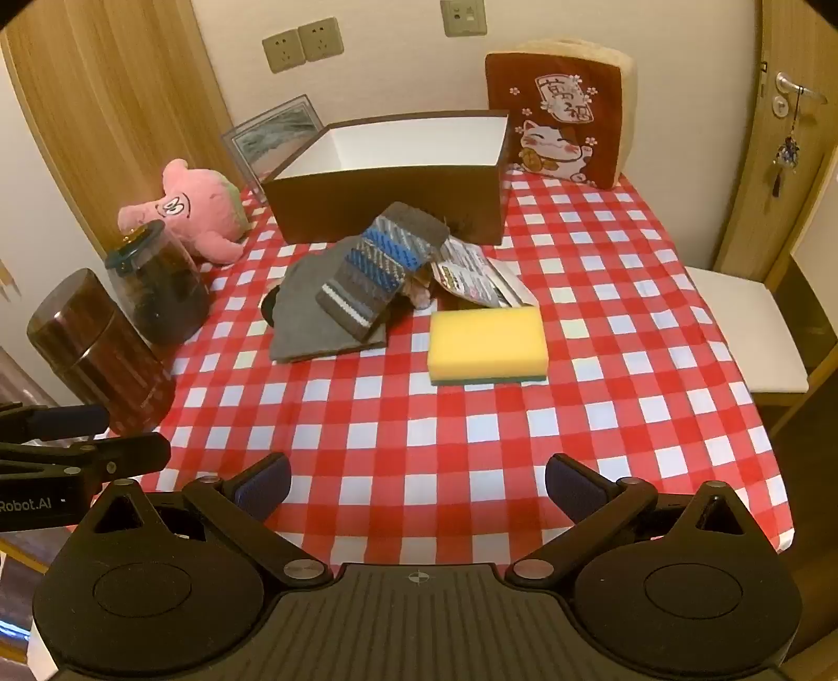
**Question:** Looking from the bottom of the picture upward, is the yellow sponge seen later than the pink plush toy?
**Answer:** No

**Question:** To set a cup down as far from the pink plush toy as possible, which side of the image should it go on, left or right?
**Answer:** Right

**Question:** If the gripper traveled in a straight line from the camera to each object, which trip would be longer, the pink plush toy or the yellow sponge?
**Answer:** The pink plush toy

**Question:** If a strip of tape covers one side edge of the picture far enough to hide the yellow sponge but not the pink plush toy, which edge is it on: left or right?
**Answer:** Right

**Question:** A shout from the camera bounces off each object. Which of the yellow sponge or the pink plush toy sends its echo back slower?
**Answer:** The pink plush toy

